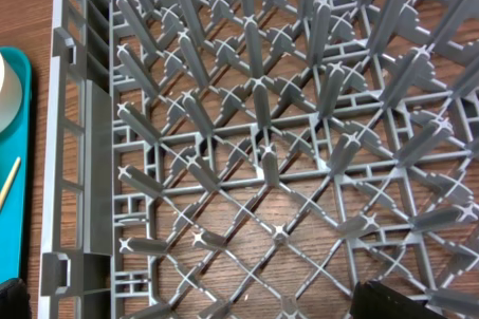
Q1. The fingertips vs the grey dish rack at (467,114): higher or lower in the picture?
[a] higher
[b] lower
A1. [b]

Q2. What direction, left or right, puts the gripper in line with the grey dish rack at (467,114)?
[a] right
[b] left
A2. [a]

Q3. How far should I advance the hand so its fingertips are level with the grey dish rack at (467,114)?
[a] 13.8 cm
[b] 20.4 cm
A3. [b]

